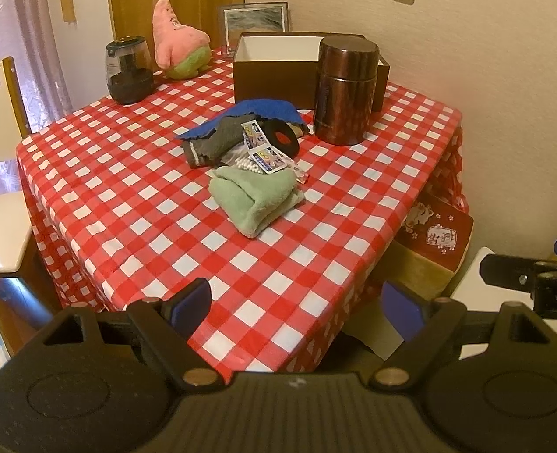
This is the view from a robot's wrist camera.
<question>Pixel (185, 280) vs pixel (536, 357), which is nearer the lens? Tell me briefly.</question>
<answer>Pixel (536, 357) is the nearer one.</answer>
<question>camera to pixel (379, 12) distance pls
Tell me briefly.</question>
<answer>Somewhere near 724 mm.</answer>
<question>Along the viewing direction, how far away is pixel (466, 114)? Tell me briefly.</question>
<answer>I'd estimate 746 mm.</answer>
<question>For this image, determine the depth of pixel (227, 238). Tell me briefly.</question>
<answer>Approximately 457 mm.</answer>
<question>What is the depth value of pixel (385, 336)? Tell me briefly.</question>
<answer>That's 992 mm.</answer>
<question>How far would I have to move to get from pixel (466, 114) to pixel (379, 12) in a straight line? Tell me briefly.</question>
<answer>Close to 369 mm.</answer>
<question>how far is it pixel (536, 357) to pixel (227, 238)
Tell me briefly.</question>
<answer>Approximately 424 mm.</answer>
<question>In the actual world, pixel (185, 280) is how far from pixel (385, 336)? Tell me briefly.</question>
<answer>It's about 802 mm.</answer>
